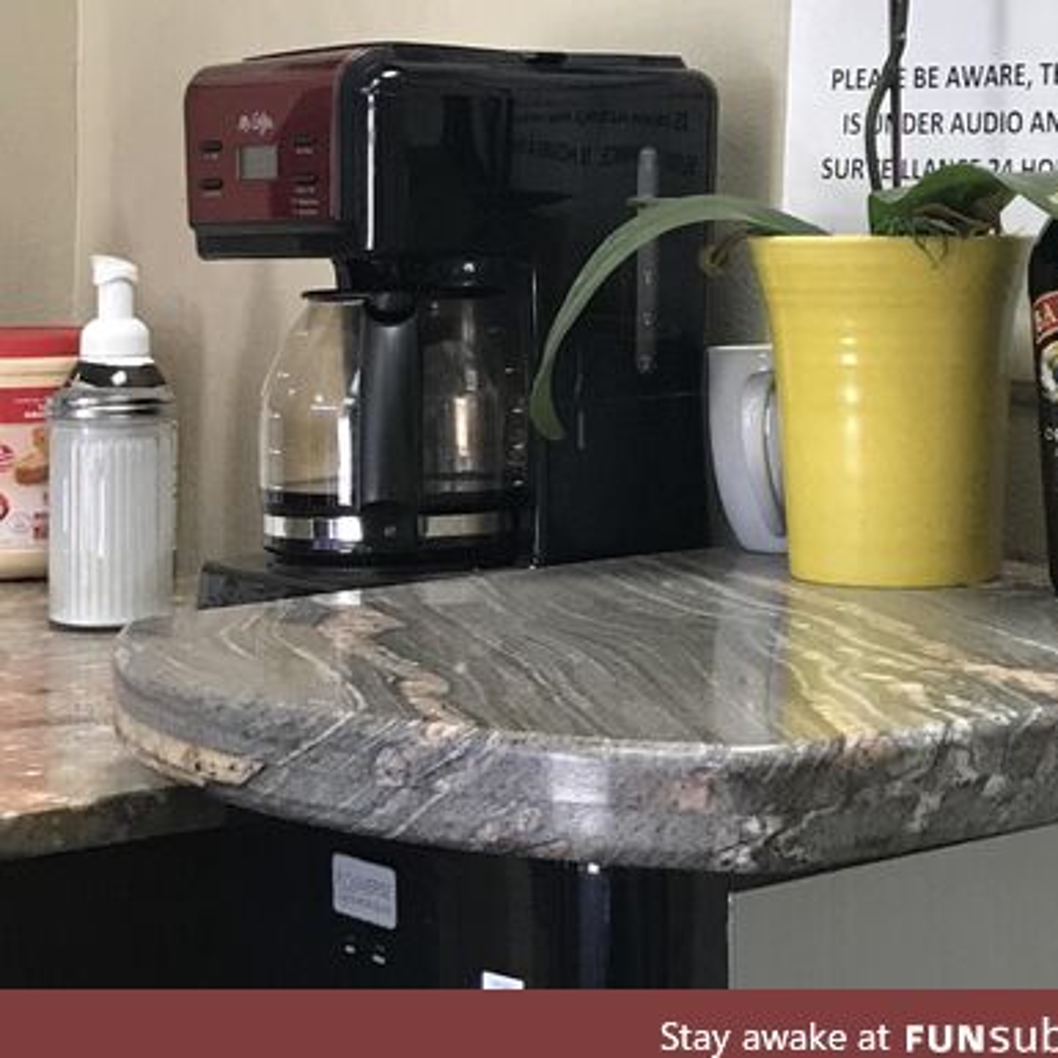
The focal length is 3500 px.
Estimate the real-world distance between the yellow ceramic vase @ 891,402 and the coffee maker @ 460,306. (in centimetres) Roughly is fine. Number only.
25
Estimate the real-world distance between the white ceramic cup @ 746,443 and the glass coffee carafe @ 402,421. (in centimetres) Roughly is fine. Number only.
18
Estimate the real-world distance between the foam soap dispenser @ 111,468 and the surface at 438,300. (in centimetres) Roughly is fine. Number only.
23
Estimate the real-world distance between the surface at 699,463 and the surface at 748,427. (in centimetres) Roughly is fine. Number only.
5
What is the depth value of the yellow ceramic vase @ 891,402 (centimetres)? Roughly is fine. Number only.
166
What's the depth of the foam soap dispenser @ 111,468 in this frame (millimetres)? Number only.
1886
